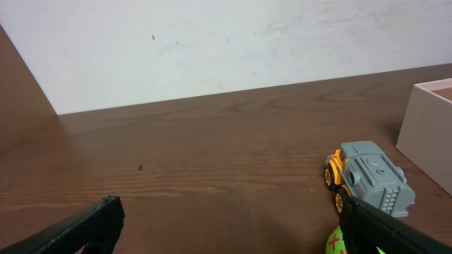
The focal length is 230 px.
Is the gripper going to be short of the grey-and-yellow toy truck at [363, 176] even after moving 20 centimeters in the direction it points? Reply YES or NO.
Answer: NO
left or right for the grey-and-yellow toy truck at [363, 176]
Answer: right
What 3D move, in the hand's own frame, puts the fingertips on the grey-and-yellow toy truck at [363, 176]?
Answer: 13.5 centimeters right, then 7.1 centimeters down, then 11.2 centimeters forward
